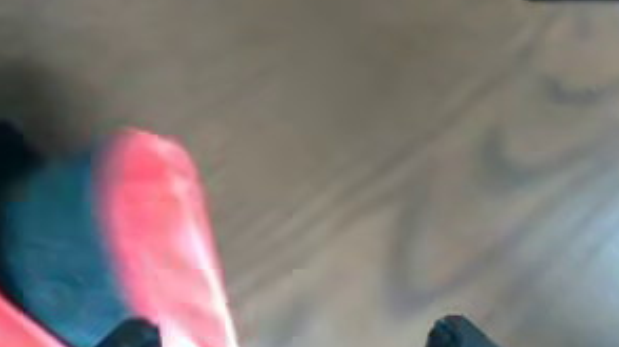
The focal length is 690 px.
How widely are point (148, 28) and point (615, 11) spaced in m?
0.32

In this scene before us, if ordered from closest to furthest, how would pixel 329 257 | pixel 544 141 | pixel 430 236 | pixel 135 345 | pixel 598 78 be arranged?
pixel 135 345, pixel 329 257, pixel 430 236, pixel 544 141, pixel 598 78

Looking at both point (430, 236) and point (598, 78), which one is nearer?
point (430, 236)

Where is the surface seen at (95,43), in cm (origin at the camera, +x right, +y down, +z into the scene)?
(-9.7, -5.9, 30.4)

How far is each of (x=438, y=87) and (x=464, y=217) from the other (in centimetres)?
7.3

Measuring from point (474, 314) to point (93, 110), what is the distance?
8.28 inches

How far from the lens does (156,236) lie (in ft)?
0.71

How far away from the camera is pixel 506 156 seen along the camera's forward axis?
387 mm

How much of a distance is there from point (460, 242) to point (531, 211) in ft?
0.18

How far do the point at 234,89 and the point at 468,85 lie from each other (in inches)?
5.57

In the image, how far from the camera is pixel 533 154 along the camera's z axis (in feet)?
1.30

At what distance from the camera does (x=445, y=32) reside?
0.39 m

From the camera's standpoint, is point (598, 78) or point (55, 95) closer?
point (55, 95)

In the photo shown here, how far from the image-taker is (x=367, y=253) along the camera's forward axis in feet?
1.10

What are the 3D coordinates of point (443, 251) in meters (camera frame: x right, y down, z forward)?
(0.068, 0.039, 0.354)

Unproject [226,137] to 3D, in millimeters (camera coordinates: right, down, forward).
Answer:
(-39, -17, 320)

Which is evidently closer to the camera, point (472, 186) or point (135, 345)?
point (135, 345)

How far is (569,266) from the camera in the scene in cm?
38.6

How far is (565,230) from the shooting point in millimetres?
392

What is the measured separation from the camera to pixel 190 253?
222mm

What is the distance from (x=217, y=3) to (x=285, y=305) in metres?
0.15

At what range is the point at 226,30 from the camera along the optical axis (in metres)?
0.33

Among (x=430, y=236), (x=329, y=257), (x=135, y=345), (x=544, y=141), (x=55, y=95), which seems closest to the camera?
(x=135, y=345)
